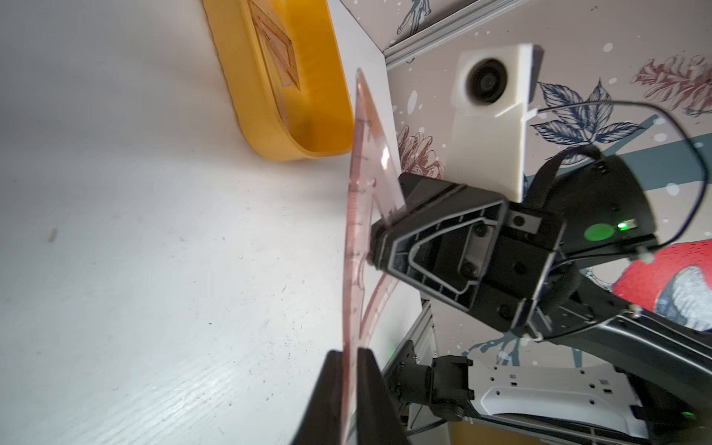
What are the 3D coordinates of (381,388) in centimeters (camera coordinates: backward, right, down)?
(-7.3, 0.9, 4.7)

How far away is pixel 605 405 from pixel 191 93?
0.58m

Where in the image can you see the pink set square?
(360, 161)

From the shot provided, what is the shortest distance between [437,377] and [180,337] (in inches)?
16.86

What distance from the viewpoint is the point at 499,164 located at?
12.9 centimetres

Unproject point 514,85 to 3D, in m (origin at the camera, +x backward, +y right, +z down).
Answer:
(-0.114, 0.075, -0.057)

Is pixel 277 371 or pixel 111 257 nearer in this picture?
pixel 111 257

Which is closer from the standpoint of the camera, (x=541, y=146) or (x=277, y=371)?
(x=277, y=371)

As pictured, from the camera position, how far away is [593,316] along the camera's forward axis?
0.21 meters

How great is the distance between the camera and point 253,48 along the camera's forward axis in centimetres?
21.7

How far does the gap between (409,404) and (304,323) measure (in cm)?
34.4

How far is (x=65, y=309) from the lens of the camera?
148mm

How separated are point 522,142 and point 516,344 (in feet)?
2.52

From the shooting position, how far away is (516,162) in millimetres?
124

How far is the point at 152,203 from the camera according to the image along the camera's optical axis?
7.57 inches

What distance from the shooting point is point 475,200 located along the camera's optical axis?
5.23 inches

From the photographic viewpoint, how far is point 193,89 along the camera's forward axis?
0.762 ft

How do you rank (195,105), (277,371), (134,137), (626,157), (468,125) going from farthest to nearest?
(626,157), (277,371), (195,105), (134,137), (468,125)
